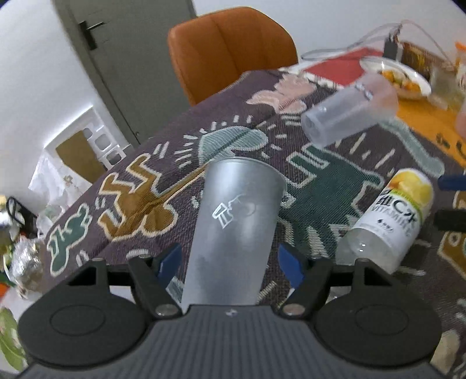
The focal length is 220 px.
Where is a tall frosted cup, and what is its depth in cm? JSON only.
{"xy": [233, 230], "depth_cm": 16.5}
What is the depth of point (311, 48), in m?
0.818
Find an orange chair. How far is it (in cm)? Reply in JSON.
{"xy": [233, 49], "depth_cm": 62.1}
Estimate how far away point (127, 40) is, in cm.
104.5
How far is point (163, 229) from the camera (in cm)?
25.9
